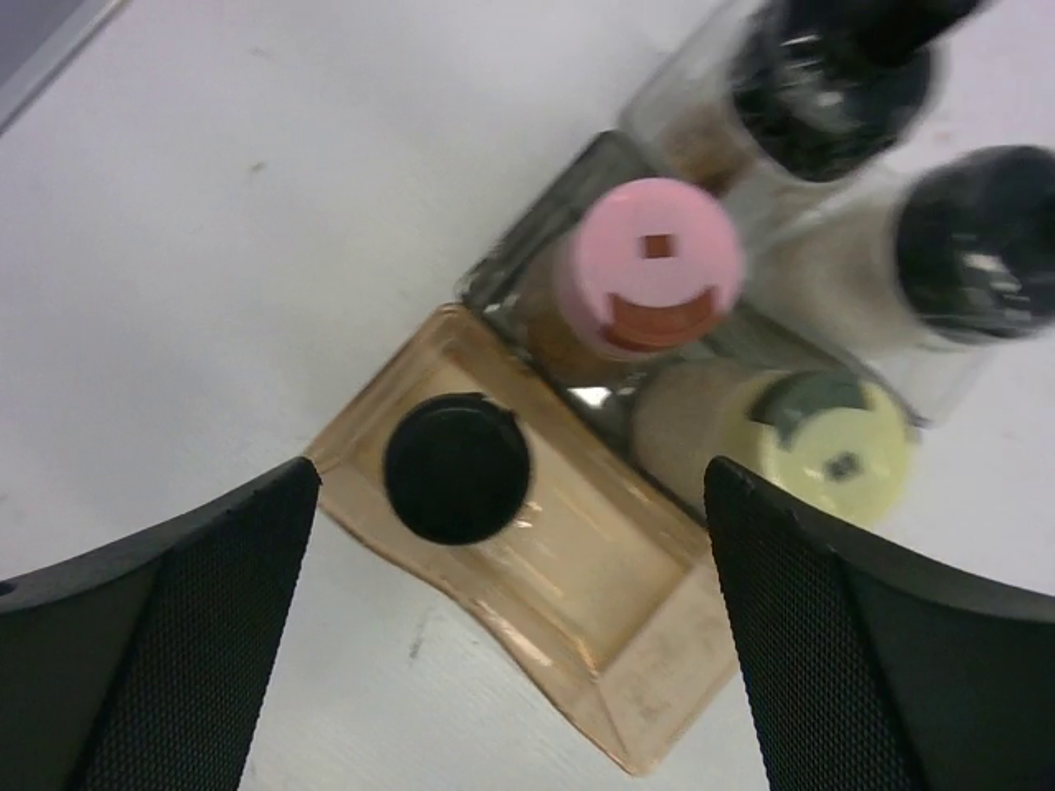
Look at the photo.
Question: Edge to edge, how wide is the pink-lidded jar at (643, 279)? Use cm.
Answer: 4.3 centimeters.

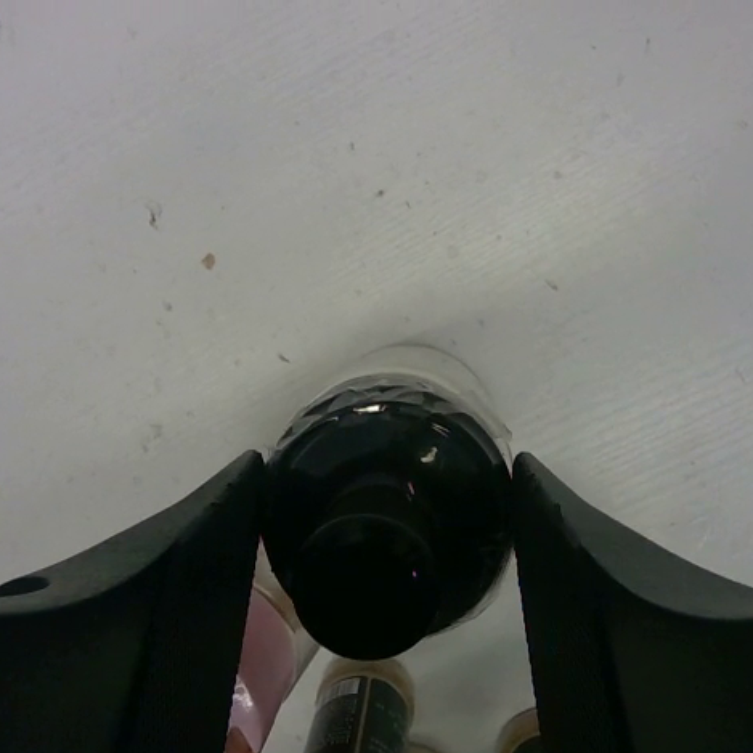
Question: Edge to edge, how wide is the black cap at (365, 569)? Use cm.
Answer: 2.6 centimeters.

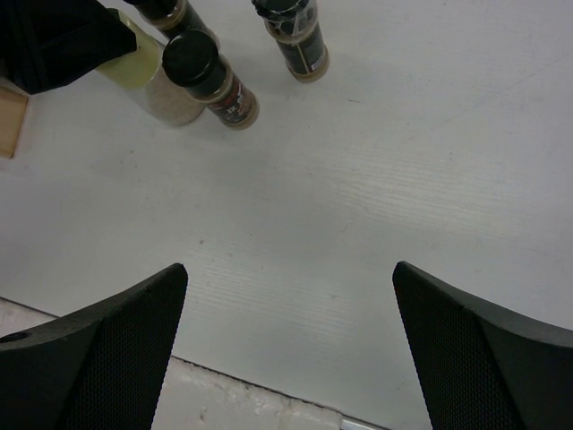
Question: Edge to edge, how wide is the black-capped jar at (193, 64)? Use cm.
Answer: 3.4 centimeters.

